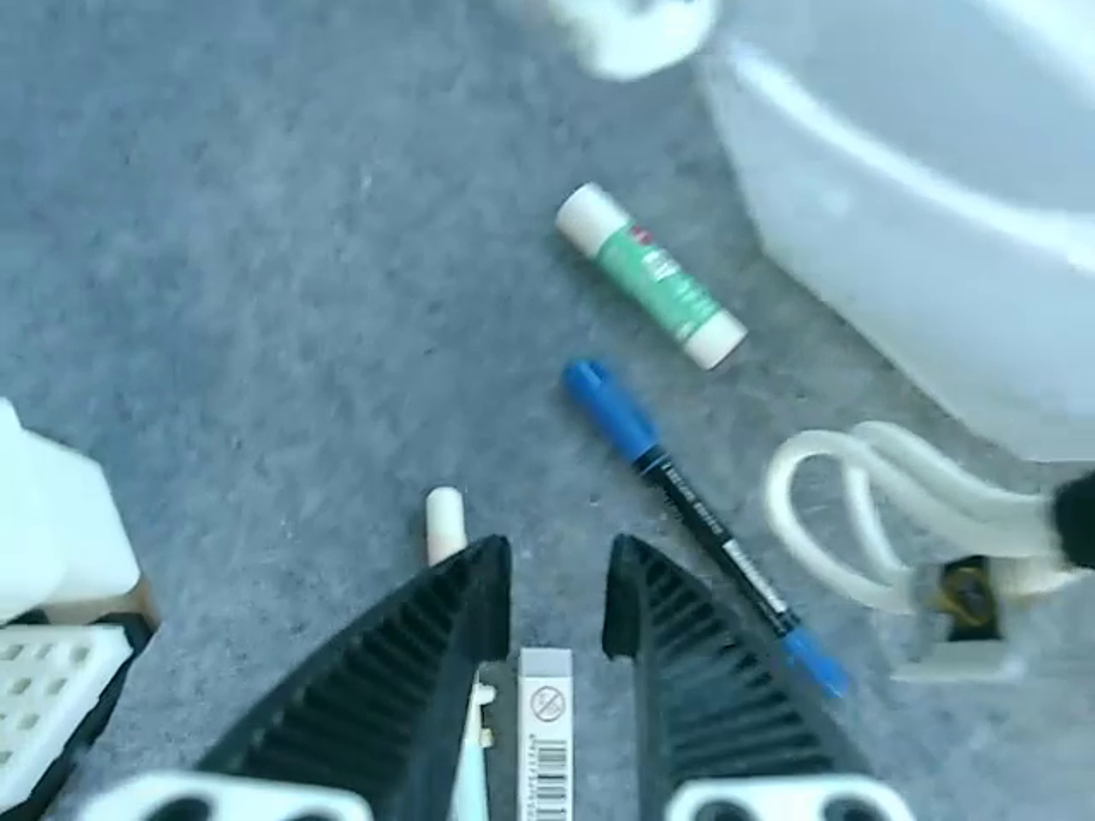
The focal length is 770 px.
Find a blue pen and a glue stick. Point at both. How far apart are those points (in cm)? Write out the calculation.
Blue pen: pixel (618, 414), depth ≈ 26.7 cm
Glue stick: pixel (591, 221), depth ≈ 28.2 cm
Difference in the image plane ≈ 7.1 cm
Depth difference = 28.2 - 26.7 = 1.5 cm
Distance = sqrt(difference in the image plane^2 + depth difference^2) = sqrt(7.1^2 + 1.5^2) = 7.3 cm
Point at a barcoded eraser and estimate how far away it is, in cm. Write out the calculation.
Position in the image: (544, 667)
Edge pixels: (519, 734), (572, 734)
Span in pixels = 572 - 519 = 53 px
Actual span ≈ 1.6 cm
Depth = focal length * actual span / span in pixels = 770 * 1.6 / 53 = 23.2 cm
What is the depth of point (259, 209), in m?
0.285
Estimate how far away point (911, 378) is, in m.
0.296
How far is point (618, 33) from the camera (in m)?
0.330
